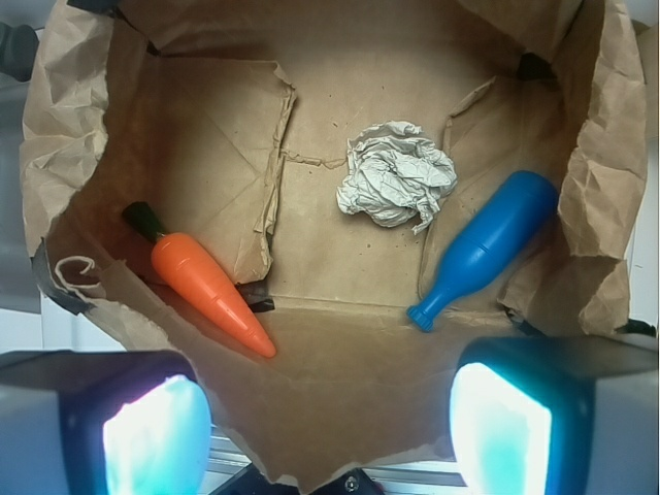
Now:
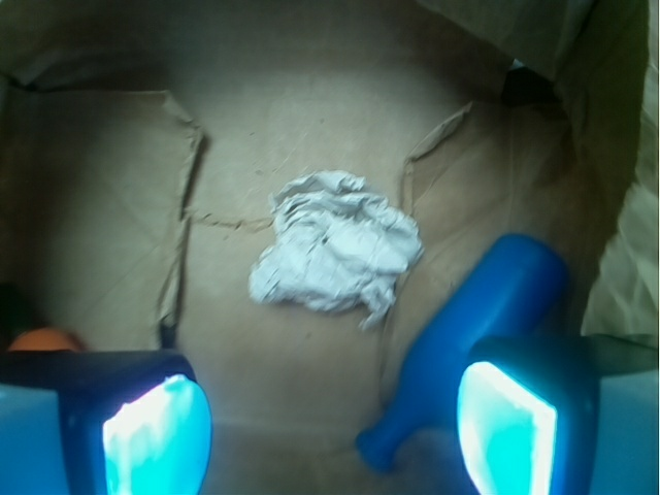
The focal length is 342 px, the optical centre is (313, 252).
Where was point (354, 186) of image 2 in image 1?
[414, 131]
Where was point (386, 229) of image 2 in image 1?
[433, 163]
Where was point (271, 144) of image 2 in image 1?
[345, 104]
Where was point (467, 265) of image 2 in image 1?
[487, 196]
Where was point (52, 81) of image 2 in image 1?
[175, 48]
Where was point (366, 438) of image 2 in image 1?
[414, 310]
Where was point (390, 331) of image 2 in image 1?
[429, 242]
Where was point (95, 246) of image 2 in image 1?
[211, 177]
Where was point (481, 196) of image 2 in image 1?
[498, 146]
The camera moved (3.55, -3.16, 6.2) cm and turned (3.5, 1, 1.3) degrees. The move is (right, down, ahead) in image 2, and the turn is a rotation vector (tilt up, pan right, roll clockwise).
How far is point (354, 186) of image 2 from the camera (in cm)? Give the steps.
Match in image 1: (414, 131)
Lens distortion: small
Corrected for the turn = (414, 131) rotated by (-3.5, -1, -1.3) degrees = (403, 152)
Parallax in x = 403 - 354 = 49 px
Pixels from centre = 403 - 313 = 90 px
Depth = (focal length * move right - pixels from centre * move ahead) / parallax = (342 * 3.55 - 90 * 6.2) / 49 = (1214.1 - 558) / 49 = 656.1 / 49 = 13.4 cm
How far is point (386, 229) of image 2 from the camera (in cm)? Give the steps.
Match in image 1: (433, 163)
Lens distortion: small
Corrected for the turn = (433, 163) rotated by (-3.5, -1, -1.3) degrees = (423, 183)
Parallax in y = 183 - 229 = -46 px
Pixels from centre = 183 - 252 = -69 px
Depth = (focal length * move down - pixels from centre * move ahead) / parallax = (342 * (-3.16) - (-69) * 6.2) / (-46) = (-1080.72 - (-427.8)) / (-46) = -652.92 / (-46) = 14.2 cm
